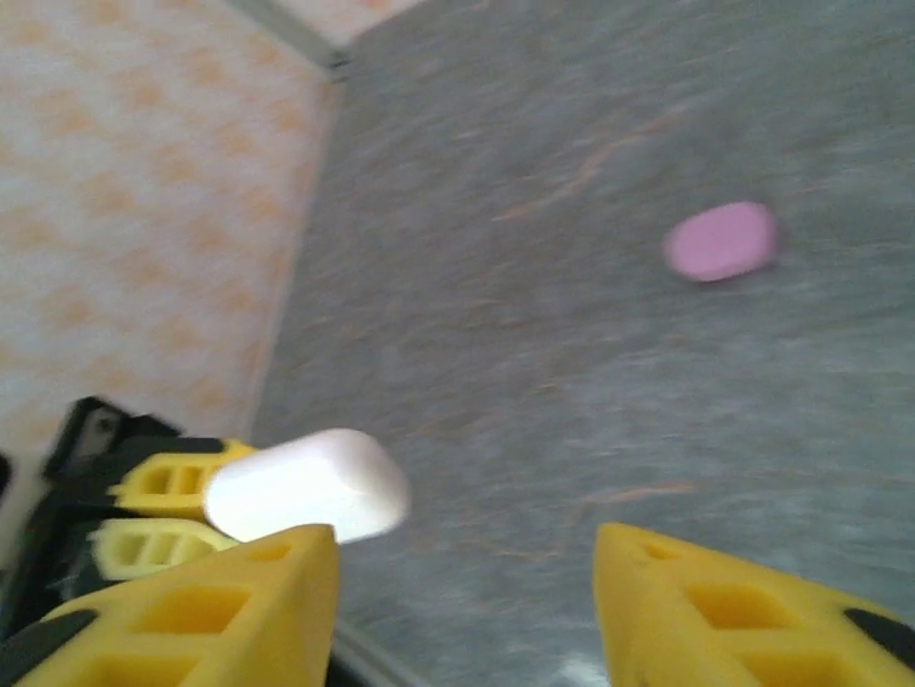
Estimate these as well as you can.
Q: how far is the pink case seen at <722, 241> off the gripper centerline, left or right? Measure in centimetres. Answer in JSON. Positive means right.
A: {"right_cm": 15.9}
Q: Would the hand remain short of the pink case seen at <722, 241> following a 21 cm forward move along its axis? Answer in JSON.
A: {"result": true}
